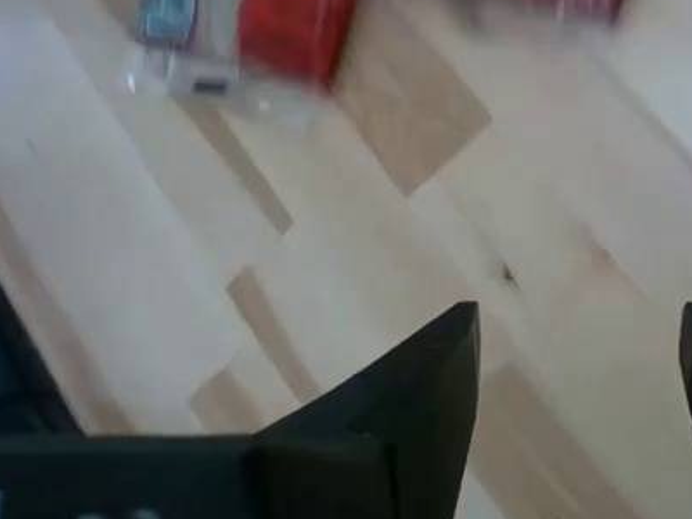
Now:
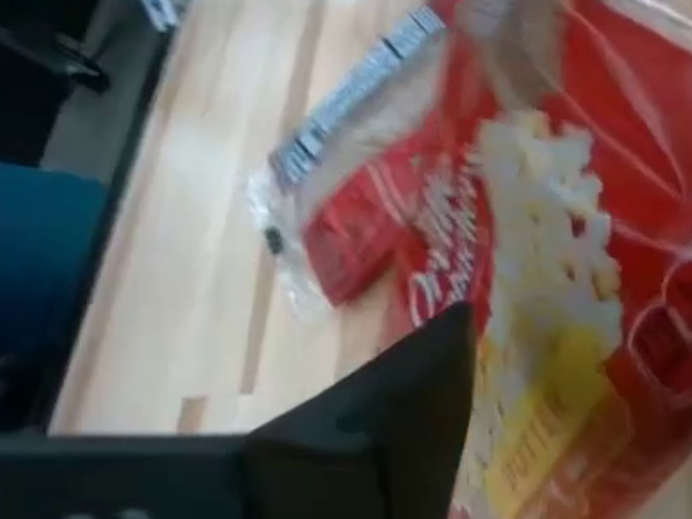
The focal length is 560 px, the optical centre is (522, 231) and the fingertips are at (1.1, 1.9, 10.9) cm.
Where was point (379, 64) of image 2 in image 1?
out of view
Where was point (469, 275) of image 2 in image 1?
out of view
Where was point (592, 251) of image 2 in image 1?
out of view
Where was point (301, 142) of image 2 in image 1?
out of view
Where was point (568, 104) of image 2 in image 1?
out of view
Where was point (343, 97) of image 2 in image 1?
out of view
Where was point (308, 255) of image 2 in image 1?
[263, 64]
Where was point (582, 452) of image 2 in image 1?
out of view
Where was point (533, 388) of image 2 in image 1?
out of view
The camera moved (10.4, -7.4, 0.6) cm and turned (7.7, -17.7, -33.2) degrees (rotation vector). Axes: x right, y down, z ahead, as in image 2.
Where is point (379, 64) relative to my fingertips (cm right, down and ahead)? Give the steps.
Same point in image 1: out of view, so can't triangulate
Estimated depth ≈ 26.8 cm
Right of the camera = (x - centre x) · depth / focal length = (379 - 522) · 26.8 / 560 = -6.8 cm
Down from the camera = (y - centre y) · depth / focal length = (64 - 231) · 26.8 / 560 = -8.0 cm
From the fingertips = (right, down, depth) - fingertips = (-6.8, -8.0, 26.8) - (1.1, 1.9, 10.9) = (-7.9, -9.9, 15.9) cm
Between the fingers? no
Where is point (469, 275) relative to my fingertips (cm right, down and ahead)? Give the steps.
Same point in image 1: out of view, so can't triangulate
Estimated depth ≈ 12.2 cm
Right of the camera = (x - centre x) · depth / focal length = (469 - 522) · 12.2 / 560 = -1.2 cm
Down from the camera = (y - centre y) · depth / focal length = (275 - 231) · 12.2 / 560 = 1.0 cm
From the fingertips = (right, down, depth) - fingertips = (-1.2, 1.0, 12.2) - (1.1, 1.9, 10.9) = (-2.3, -0.9, 1.3) cm
Between the fingers? no
